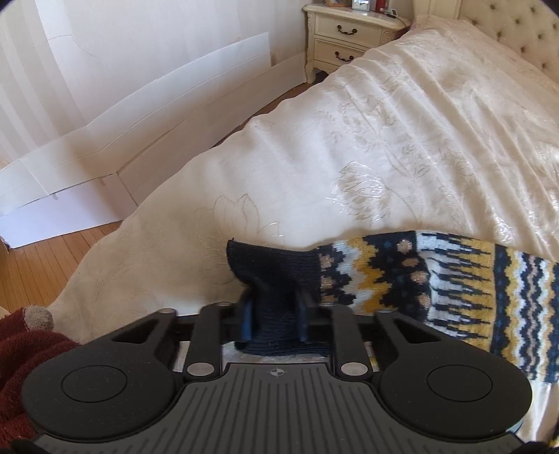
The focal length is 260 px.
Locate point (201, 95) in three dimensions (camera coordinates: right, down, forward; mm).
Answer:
(-295, -543, 897)

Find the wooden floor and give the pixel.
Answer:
[45,258]

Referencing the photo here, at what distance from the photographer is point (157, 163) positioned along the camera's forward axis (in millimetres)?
880

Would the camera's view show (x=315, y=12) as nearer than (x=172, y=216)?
No

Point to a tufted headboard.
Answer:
[516, 31]

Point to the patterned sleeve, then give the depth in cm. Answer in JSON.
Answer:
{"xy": [454, 286], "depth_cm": 16.2}

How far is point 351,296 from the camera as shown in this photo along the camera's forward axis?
6.05 inches

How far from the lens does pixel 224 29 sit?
31.14 inches

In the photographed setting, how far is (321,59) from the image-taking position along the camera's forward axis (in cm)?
127.6

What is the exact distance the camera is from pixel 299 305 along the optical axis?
0.359 feet

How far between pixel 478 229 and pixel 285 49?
4.561 feet

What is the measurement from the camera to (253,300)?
12.9cm

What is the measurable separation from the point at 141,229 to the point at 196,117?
3.050 ft

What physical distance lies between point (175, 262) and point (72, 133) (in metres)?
0.762

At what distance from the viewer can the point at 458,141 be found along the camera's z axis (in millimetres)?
257

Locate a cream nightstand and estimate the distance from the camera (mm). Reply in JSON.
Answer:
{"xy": [349, 38], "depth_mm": 1069}

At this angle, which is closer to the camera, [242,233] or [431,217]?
[242,233]

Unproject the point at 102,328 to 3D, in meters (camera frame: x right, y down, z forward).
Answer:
(-0.103, 0.057, 0.122)

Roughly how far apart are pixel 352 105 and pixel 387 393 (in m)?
0.257

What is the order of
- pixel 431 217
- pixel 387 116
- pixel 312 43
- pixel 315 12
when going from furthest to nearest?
pixel 312 43, pixel 315 12, pixel 387 116, pixel 431 217

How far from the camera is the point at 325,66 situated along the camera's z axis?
1.300 meters
